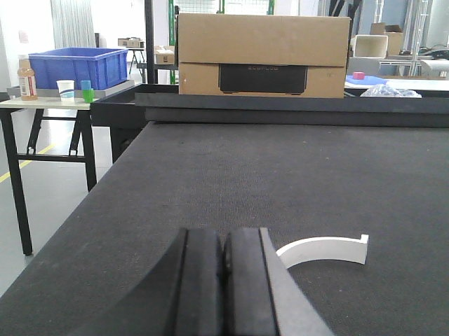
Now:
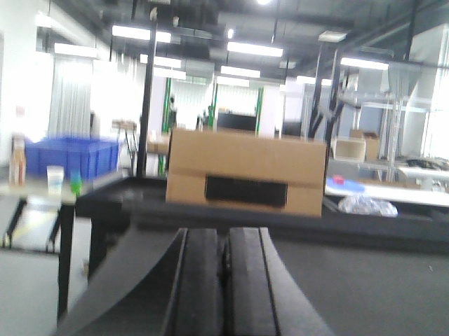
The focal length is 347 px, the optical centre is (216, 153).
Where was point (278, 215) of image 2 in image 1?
[297, 99]
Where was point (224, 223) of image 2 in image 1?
[241, 112]
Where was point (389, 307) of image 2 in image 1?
[416, 170]
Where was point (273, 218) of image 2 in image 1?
[292, 103]
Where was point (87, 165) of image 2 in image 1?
[96, 73]
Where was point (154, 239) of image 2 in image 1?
[172, 131]
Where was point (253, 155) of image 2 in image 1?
[268, 37]
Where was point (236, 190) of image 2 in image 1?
[252, 77]
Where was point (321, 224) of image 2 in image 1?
[344, 106]
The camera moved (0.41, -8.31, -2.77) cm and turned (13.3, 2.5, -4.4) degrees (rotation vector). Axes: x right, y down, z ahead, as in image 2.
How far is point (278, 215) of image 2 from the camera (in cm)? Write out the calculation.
In image 1: (297, 99)
Lens distortion: small
Without the rotation = (297, 99) rotated by (-13.3, -2.5, 4.4) degrees = (281, 186)
Parallax in y = 186 − 215 = -29 px
Pixels from centre = 186 − 153 = 33 px
Depth = (focal length × move down − pixels from centre × move ahead) ÷ parallax = (347 × (-8.31) − 33 × (-2.77)) ÷ (-29) = (-2883.57 − (-91.41)) ÷ (-29) = -2792.16 ÷ (-29) = 96.3 cm
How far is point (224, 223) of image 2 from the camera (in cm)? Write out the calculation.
In image 1: (241, 112)
Lens distortion: small
Without the rotation = (241, 112) rotated by (-13.3, -2.5, 4.4) degrees = (226, 194)
Parallax in y = 194 − 223 = -29 px
Pixels from centre = 194 − 153 = 41 px
Depth = (focal length × move down − pixels from centre × move ahead) ÷ parallax = (347 × (-8.31) − 41 × (-2.77)) ÷ (-29) = (-2883.57 − (-113.57)) ÷ (-29) = -2770 ÷ (-29) = 95.5 cm
